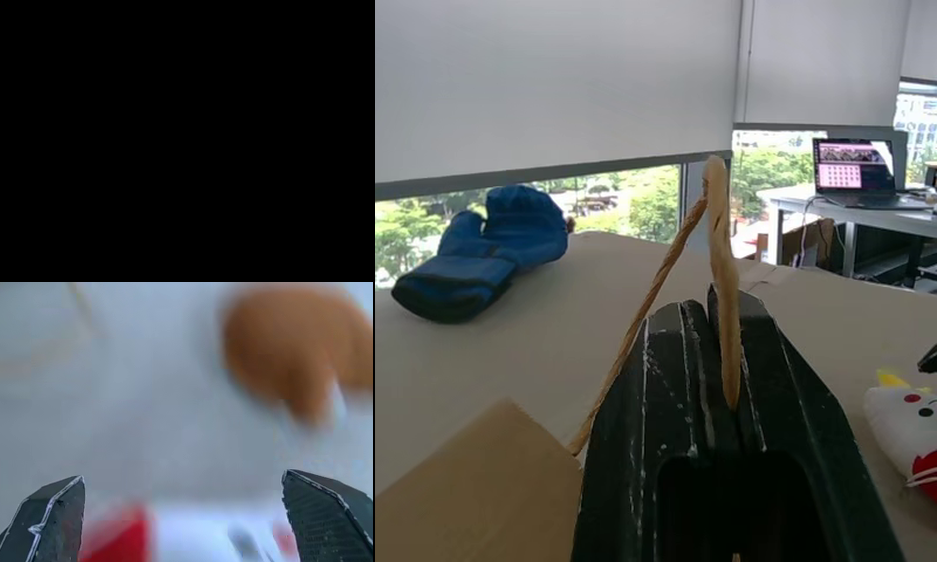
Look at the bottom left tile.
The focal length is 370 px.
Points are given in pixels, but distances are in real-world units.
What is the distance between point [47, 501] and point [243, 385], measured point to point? I get 16 cm.
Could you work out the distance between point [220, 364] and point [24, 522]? Around 17 cm.
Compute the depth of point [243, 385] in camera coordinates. Close to 22 cm.
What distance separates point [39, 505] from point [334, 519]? About 6 cm.
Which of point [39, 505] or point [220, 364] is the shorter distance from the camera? Point [39, 505] is closer.
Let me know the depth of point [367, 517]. Somewhere near 7 cm.
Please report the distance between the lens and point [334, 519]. Around 8 cm.
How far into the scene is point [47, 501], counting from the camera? Roughly 8 cm from the viewpoint.
